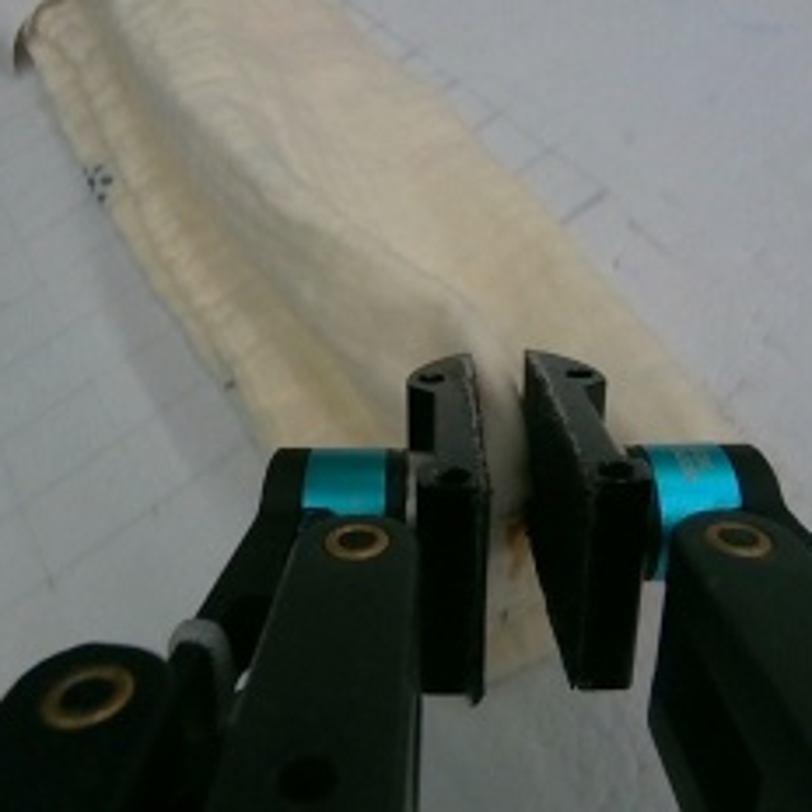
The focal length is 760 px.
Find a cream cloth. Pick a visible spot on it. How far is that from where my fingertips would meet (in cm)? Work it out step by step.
Where the fingertips would meet: at (479, 435), depth ≈ 11.2 cm
Cream cloth: at (351, 250), depth ≈ 13.3 cm
Forward = object depth − fingertip depth = 13.3 − 11.2 = 2.1 cm
Right of the fingertips ≈ -2.0 cm
Down from the fingertips ≈ -3.1 cm
Distance = √(forward² + right² + down²) = √(2.1² + (-2.0)² + (-3.1)²) = 4.2 cm
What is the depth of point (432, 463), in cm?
8.0
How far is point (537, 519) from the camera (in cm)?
9.6
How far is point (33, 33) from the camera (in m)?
0.25
